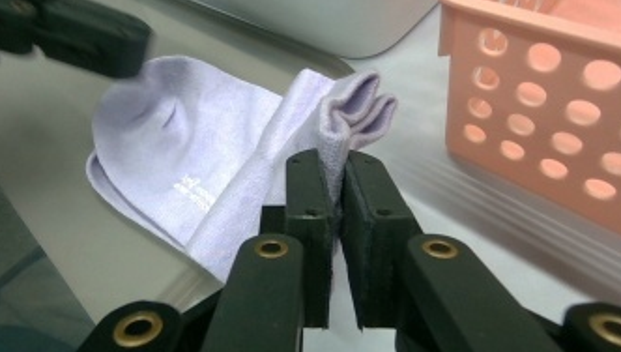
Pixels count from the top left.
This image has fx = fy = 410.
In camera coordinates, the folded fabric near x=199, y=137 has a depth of 20.2 centimetres.
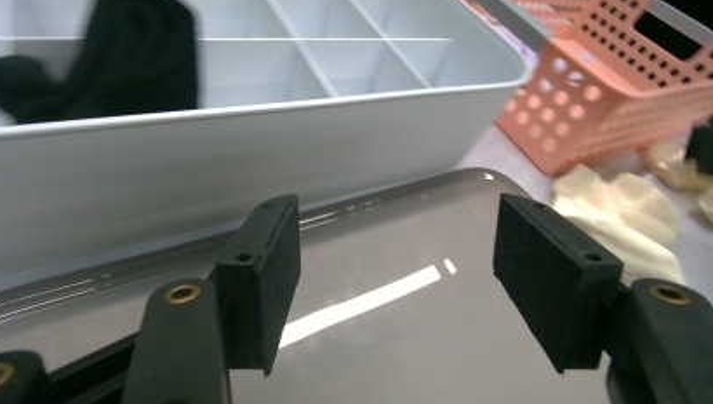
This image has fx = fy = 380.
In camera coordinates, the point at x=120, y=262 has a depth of 16.1 centimetres.
